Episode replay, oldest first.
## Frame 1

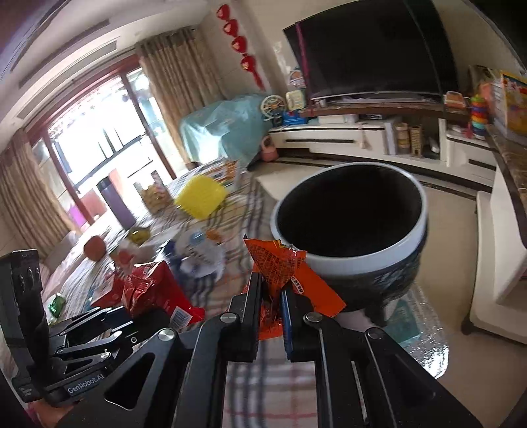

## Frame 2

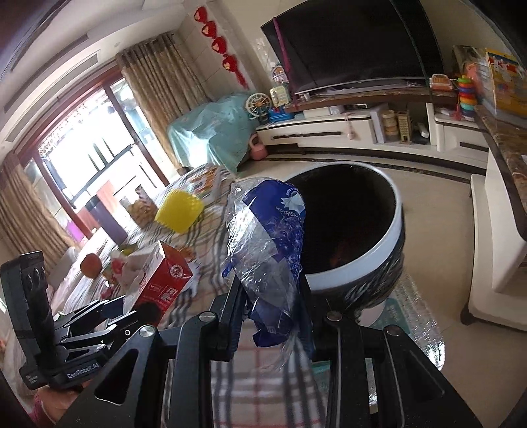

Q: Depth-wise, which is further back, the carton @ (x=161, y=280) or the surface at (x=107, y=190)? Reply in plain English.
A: The surface at (x=107, y=190), it's more distant.
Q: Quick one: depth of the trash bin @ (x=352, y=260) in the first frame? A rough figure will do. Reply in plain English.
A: Roughly 17 cm.
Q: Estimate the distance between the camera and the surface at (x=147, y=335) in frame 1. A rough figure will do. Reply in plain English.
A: Depth: 12 cm.
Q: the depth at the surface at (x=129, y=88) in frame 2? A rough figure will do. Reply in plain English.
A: About 165 cm from the camera.
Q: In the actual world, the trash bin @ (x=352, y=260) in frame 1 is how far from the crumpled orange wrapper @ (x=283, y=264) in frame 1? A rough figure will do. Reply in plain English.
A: Just about 9 cm.
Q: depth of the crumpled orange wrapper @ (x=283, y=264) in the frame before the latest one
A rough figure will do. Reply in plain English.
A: I'd estimate 11 cm.
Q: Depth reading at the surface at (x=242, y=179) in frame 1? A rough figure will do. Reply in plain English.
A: Around 49 cm.
